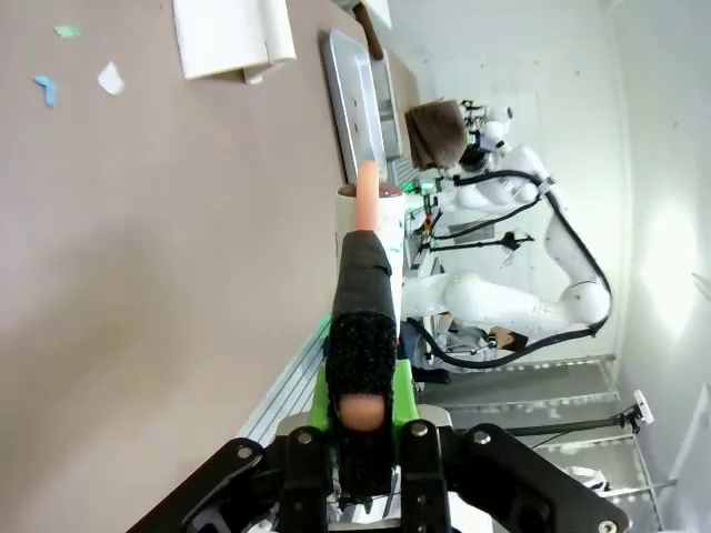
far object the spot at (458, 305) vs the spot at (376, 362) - The spot at (458, 305)
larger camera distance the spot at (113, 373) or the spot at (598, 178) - The spot at (598, 178)
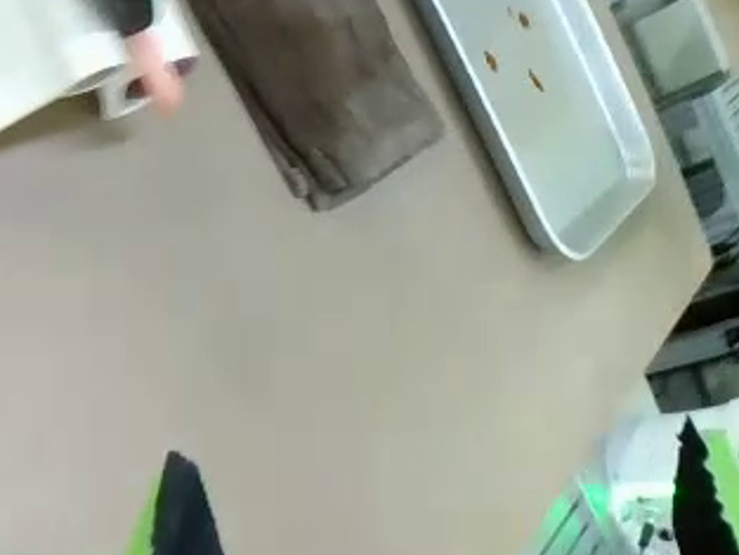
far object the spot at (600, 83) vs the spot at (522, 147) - The spot at (600, 83)
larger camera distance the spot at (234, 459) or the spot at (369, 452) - The spot at (369, 452)
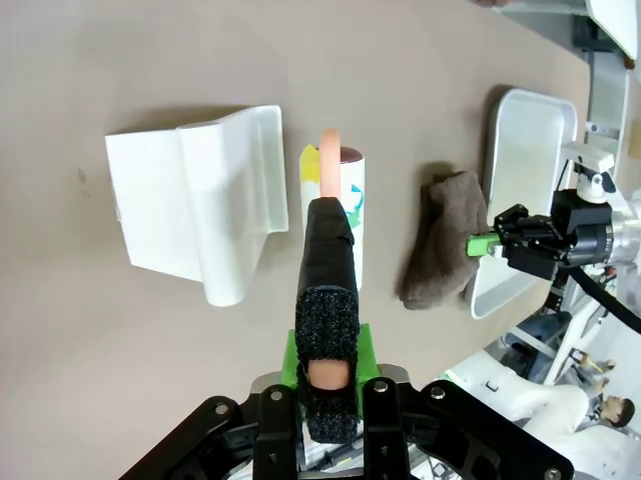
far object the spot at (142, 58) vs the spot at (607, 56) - The spot at (607, 56)
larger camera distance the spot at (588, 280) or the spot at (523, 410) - The spot at (523, 410)
